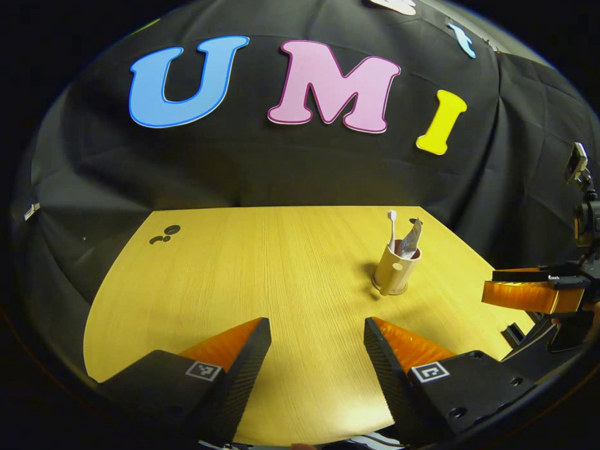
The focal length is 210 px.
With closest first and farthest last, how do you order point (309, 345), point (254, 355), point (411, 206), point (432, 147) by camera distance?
point (254, 355) < point (309, 345) < point (432, 147) < point (411, 206)

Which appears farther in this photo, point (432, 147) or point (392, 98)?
point (432, 147)

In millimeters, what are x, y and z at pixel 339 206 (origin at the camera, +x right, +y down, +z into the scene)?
(141, -75, 734)

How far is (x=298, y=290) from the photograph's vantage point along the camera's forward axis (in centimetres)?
38.7

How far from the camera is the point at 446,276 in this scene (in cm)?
43.0

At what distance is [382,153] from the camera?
0.60 m

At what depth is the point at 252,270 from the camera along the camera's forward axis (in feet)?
1.41

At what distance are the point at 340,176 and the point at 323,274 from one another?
0.38 metres

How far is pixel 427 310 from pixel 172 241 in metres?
0.65

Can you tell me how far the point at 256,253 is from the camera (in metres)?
0.48

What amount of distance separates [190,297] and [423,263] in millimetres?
566

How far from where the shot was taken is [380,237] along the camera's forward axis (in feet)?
1.89

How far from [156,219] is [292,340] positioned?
0.58m

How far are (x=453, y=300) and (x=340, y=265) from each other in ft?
0.98

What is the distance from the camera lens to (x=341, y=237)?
0.56 metres

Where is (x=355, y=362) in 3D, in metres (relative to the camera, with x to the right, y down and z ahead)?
(0.081, 0.246, 0.249)

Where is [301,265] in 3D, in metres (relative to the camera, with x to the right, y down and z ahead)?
(0.003, 0.102, 0.456)

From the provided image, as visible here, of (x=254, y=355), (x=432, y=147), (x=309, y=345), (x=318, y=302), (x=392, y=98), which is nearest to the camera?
(x=254, y=355)

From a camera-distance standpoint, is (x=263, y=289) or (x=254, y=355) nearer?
(x=254, y=355)

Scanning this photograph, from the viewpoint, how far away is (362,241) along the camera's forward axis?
1.821 ft

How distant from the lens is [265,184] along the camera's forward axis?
629mm

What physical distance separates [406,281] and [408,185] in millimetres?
485

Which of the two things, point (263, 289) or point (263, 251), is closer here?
point (263, 289)
